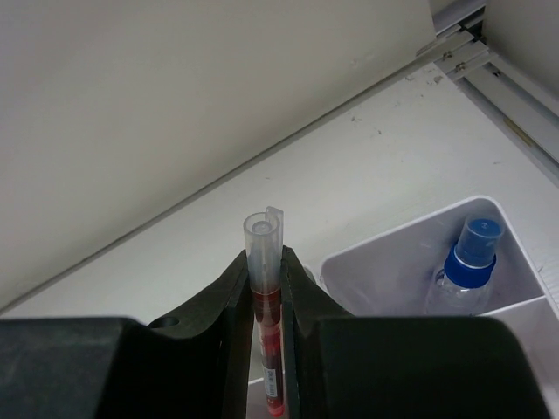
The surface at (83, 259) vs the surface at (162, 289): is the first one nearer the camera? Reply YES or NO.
NO

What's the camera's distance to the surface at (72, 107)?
15.5in or so.

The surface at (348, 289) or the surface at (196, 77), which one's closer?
Closer: the surface at (348, 289)

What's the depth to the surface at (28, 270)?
Looks like 23.7in.

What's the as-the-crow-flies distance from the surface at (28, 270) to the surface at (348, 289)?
Around 24.8in, point to point.

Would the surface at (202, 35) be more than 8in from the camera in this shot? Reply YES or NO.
YES

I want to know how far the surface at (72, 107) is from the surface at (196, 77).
I get 5.8in.

